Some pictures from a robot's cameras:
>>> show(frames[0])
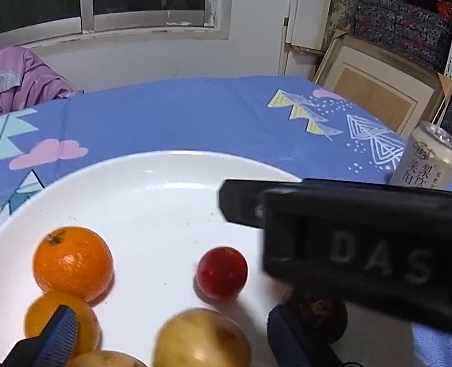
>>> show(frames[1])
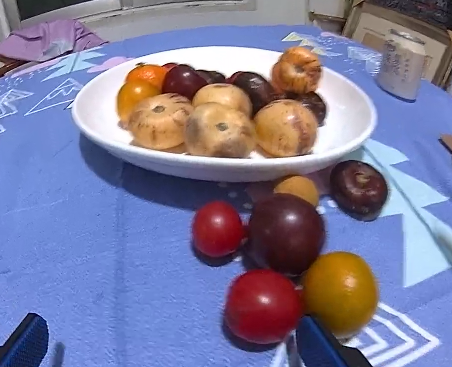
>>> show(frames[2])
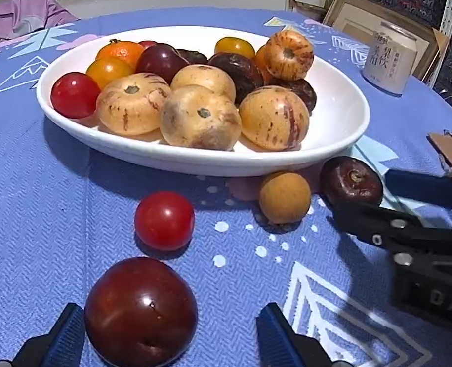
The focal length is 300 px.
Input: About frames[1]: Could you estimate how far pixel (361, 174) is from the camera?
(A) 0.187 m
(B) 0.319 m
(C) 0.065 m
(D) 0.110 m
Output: A
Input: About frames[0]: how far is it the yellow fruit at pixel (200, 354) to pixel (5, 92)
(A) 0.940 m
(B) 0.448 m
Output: A
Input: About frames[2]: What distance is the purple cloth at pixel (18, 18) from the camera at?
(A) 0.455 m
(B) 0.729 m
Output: B
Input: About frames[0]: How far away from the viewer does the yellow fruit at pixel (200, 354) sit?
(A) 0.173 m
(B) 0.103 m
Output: B
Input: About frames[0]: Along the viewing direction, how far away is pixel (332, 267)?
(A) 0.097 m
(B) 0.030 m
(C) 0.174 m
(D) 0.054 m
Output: D
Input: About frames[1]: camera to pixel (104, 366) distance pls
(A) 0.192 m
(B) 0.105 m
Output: B
